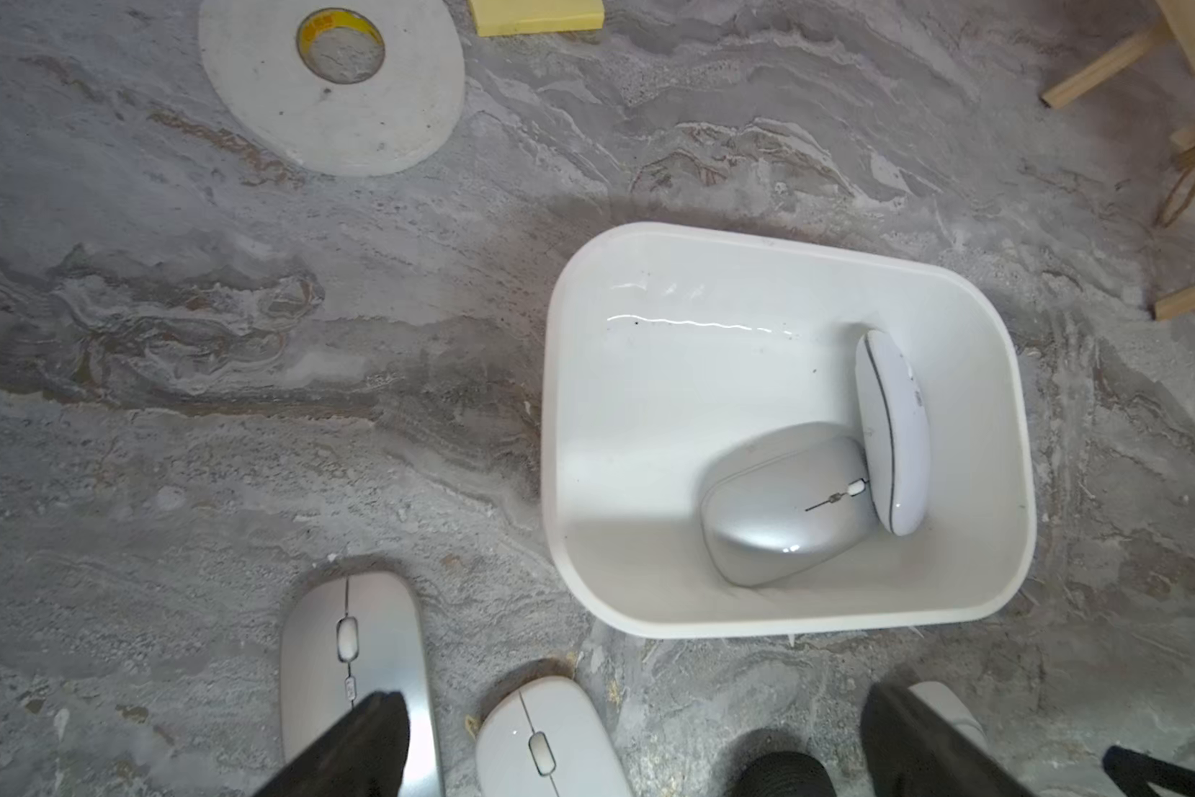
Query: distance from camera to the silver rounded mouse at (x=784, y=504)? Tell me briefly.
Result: Roughly 0.258m from the viewpoint.
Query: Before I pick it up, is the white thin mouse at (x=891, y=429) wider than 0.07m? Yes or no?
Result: No
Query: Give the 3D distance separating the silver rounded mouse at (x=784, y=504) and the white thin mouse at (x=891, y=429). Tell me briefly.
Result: 0.075m
